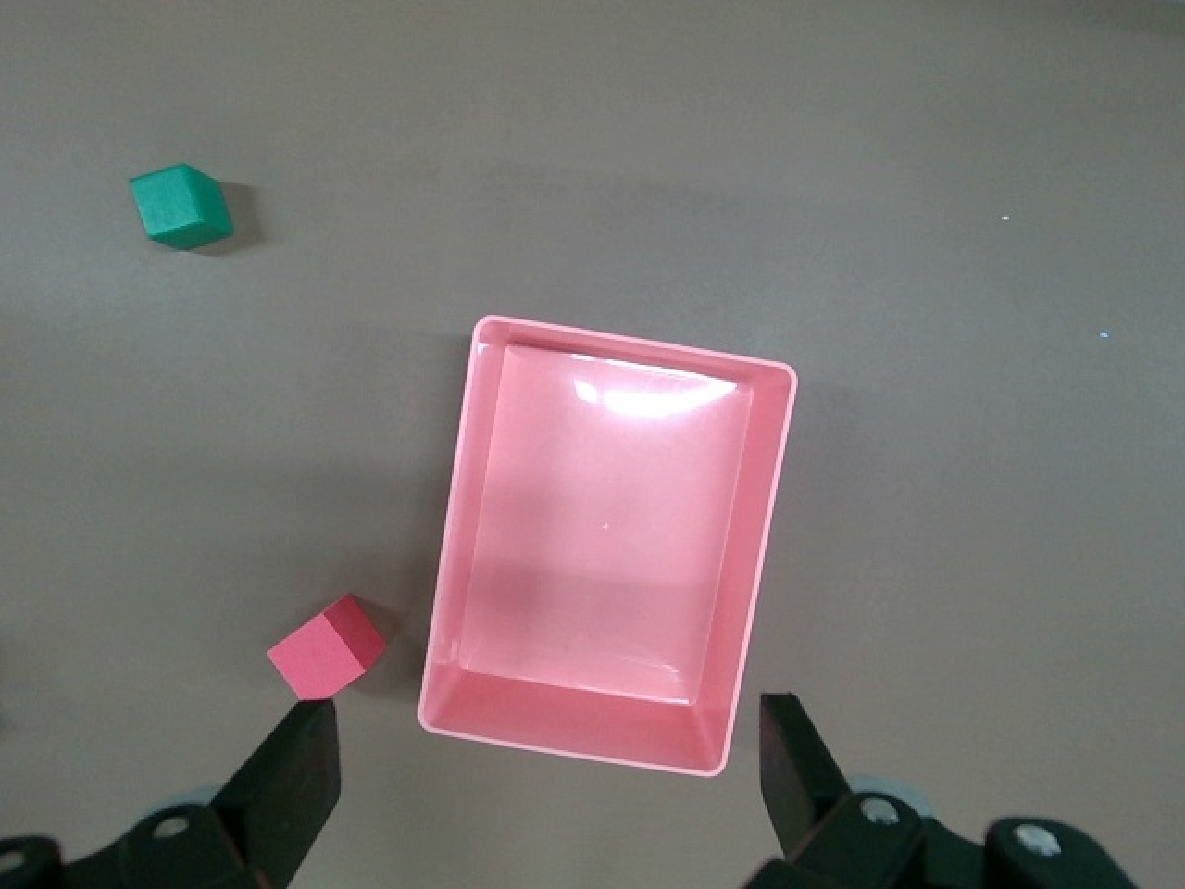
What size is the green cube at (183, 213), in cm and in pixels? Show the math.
True size ≈ 6.4 cm
Edge pixels: (169, 168), (195, 247)
Size in the image = √((195 − 169)² + (247 − 168)²) = 83 px
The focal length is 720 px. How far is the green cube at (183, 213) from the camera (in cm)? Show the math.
Depth = focal length × true size / size in the image = 720 × 6.4 / 83 = 55.5 cm
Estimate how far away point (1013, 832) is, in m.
0.10
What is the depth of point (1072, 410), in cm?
61.3
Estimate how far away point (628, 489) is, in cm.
62.5
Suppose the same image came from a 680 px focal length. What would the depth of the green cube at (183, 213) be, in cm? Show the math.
Depth = focal length × true size / size in the image = 680 × 6.4 / 83 = 52.4 cm
